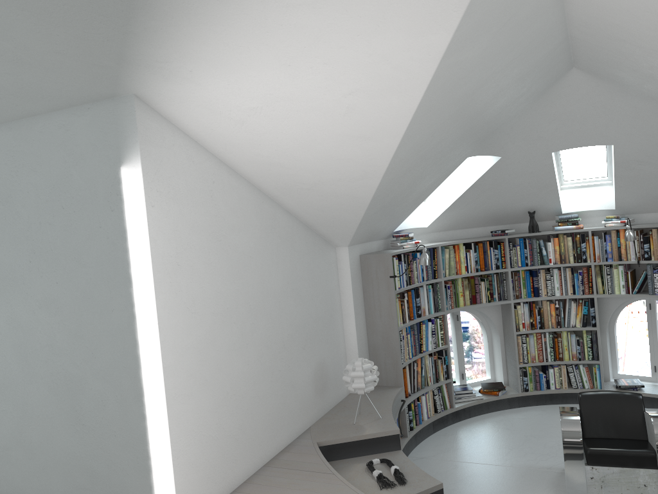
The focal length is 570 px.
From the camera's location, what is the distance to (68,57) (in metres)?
3.03

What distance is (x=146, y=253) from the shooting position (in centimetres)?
334

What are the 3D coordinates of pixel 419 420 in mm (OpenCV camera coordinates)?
(975, 2046, 6105)

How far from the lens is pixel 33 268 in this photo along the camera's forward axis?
3756 millimetres

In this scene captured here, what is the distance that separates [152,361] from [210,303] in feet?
1.88

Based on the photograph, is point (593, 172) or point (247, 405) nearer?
point (247, 405)

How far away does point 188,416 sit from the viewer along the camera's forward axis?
352 centimetres

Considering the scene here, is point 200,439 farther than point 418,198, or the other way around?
point 418,198

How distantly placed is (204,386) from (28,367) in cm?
123

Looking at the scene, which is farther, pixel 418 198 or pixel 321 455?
pixel 418 198

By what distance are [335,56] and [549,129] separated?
3464 millimetres

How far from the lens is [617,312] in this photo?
22.7 ft

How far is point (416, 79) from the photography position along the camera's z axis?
9.72 feet

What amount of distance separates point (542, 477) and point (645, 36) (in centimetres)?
378

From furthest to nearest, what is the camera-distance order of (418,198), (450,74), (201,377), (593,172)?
(593,172) → (418,198) → (201,377) → (450,74)

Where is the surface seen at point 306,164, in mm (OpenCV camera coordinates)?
(-161, -456, 4010)

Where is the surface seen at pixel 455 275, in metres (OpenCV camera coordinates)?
(1.47, 0.53, 6.60)

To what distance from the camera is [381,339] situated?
5.85 m

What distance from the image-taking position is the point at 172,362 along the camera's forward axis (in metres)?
3.43

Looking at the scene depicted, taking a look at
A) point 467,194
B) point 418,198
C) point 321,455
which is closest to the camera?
point 321,455

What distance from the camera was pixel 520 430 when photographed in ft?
20.1

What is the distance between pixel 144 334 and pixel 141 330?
34 mm

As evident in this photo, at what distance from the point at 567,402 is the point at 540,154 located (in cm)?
302
